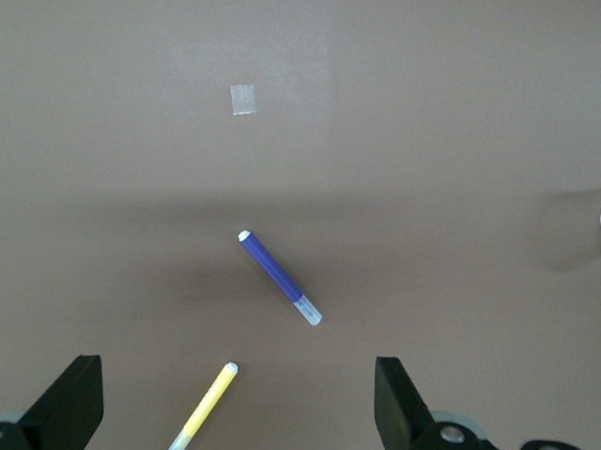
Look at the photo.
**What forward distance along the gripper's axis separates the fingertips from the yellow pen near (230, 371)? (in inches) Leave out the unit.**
13.4

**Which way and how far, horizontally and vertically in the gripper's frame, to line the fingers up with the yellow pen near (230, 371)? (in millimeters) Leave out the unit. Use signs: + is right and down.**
-34, 169

